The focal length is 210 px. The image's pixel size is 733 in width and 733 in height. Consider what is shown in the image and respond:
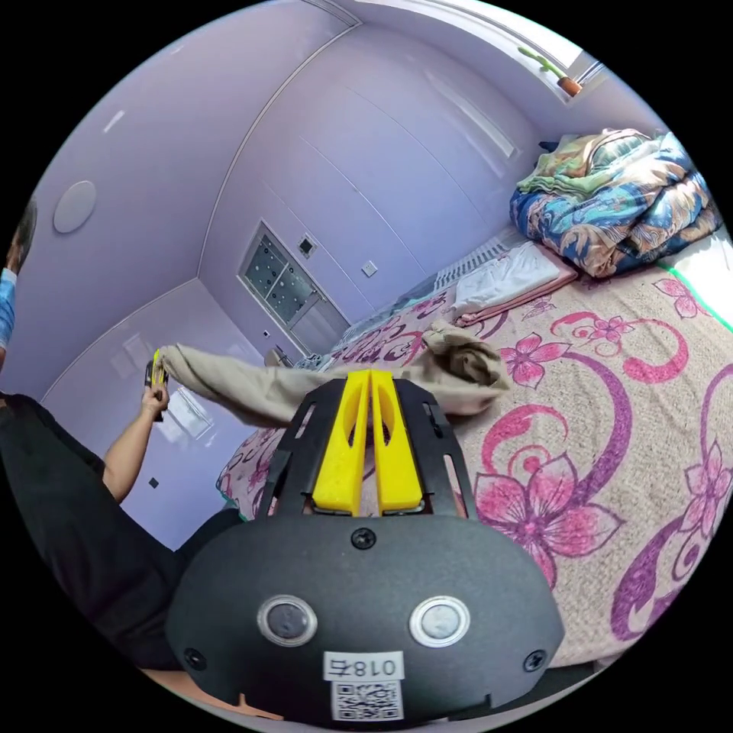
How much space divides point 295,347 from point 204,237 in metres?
1.883

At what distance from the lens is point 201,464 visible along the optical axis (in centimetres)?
187.6

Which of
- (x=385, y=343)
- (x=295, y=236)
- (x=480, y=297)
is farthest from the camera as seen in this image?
(x=295, y=236)

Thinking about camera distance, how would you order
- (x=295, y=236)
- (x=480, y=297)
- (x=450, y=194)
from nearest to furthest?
1. (x=480, y=297)
2. (x=450, y=194)
3. (x=295, y=236)

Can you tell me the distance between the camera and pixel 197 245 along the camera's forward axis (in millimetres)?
1885

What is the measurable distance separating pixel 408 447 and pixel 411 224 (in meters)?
1.517

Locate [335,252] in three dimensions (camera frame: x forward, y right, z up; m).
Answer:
(1.524, -0.262, 0.948)

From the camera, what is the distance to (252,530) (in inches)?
1.70

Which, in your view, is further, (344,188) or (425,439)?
(344,188)

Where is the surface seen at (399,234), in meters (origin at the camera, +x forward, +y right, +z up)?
(1.264, 0.205, 0.929)

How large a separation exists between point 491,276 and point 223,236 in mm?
2691

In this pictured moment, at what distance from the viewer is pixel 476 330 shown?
411 mm

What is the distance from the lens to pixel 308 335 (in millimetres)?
2247

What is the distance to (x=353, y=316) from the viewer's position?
72.75 inches

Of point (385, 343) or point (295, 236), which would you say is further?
point (295, 236)

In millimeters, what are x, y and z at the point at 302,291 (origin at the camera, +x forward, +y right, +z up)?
(1904, -628, 780)

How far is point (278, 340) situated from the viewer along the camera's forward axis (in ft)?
8.091

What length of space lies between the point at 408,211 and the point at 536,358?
1366 millimetres

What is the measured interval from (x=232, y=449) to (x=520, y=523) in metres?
2.824

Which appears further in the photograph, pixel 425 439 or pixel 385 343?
pixel 385 343

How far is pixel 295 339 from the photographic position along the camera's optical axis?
236.2cm

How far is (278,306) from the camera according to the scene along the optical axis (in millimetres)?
2168

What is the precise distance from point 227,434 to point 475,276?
2.782 meters
